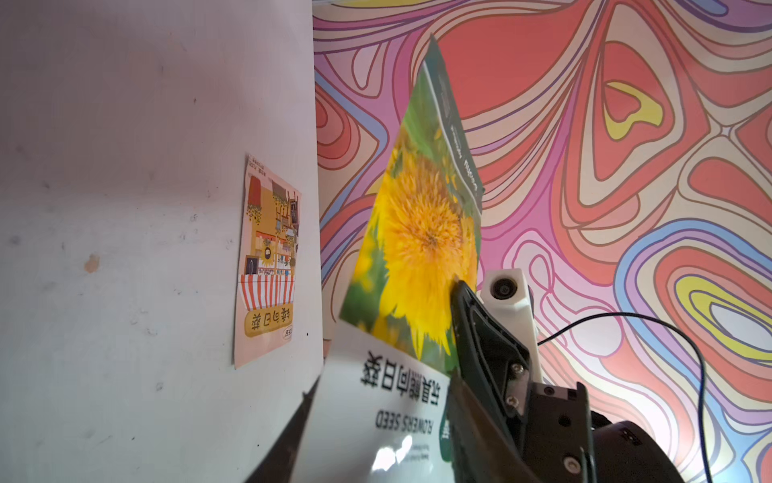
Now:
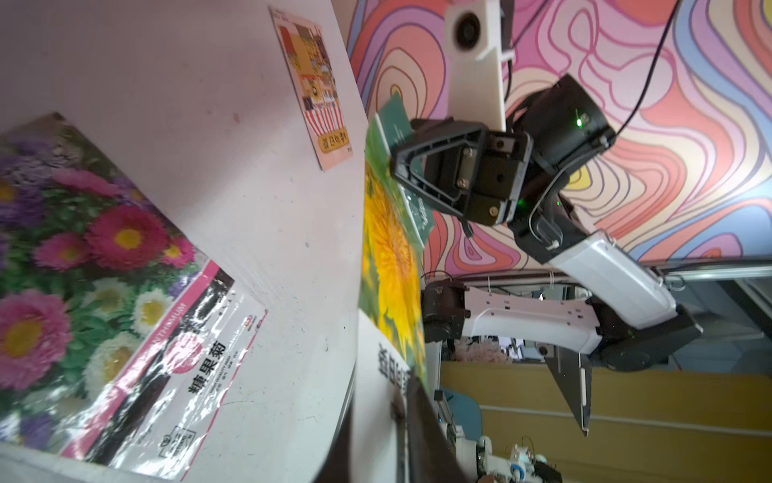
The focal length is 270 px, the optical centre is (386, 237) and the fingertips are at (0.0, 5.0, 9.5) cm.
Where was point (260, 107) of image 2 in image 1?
[155, 253]
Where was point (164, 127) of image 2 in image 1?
out of view
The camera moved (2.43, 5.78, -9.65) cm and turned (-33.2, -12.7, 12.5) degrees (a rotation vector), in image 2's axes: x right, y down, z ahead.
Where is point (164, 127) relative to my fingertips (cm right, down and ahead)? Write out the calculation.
Same point in image 1: out of view, so can't triangulate
Depth ≈ 17.9 cm
Right of the camera ≈ -14.8 cm
Down from the camera ≈ -6.8 cm
Offset = (right, down, depth) - fingertips = (-14.8, -6.8, 17.9) - (0.0, 5.0, 9.5) = (-14.8, -11.8, 8.4) cm
Would the fingertips close on that exact spot? no
